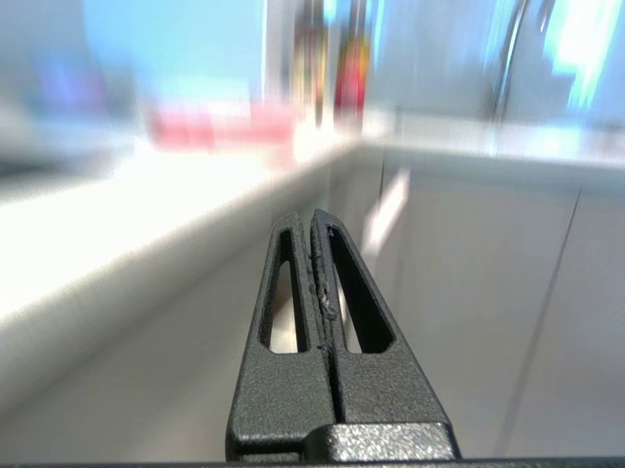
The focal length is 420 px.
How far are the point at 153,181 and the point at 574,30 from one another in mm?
1175

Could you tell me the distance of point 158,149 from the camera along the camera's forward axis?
45.2 cm

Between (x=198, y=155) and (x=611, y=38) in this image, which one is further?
(x=611, y=38)

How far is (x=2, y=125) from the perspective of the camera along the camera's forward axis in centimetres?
50.9

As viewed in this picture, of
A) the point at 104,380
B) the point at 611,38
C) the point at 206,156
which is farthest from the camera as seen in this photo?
the point at 611,38

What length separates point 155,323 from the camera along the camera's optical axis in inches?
11.41

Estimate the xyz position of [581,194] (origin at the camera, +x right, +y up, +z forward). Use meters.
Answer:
(0.422, 0.062, 0.705)

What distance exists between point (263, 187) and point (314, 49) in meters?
0.563

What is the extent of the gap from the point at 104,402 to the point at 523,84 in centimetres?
125.4

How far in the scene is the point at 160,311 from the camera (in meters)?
0.291

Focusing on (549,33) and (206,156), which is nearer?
(206,156)

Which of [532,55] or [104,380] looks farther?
[532,55]

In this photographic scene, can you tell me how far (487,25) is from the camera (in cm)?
115.8

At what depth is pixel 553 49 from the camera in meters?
1.129

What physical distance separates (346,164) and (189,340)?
0.547 metres

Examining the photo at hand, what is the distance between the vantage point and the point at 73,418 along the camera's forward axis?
0.758ft

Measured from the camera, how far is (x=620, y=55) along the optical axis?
109.1cm

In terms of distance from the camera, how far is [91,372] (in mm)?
238

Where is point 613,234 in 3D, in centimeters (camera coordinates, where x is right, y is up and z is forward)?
(47.2, -0.2, 70.8)

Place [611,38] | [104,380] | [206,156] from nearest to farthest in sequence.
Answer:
[104,380] < [206,156] < [611,38]

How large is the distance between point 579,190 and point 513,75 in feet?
1.966

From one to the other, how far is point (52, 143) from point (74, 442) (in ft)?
1.094

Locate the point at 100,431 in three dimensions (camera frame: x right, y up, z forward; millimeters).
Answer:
(-136, -127, 257)
